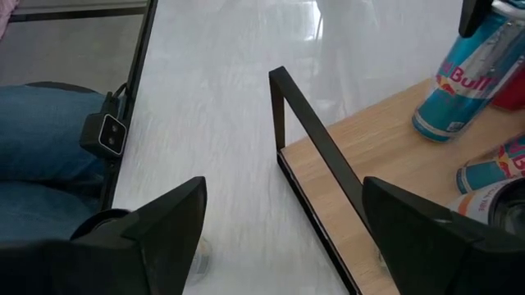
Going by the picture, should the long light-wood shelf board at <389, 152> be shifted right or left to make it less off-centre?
Left.
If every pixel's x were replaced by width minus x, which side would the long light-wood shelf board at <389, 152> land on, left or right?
Left.
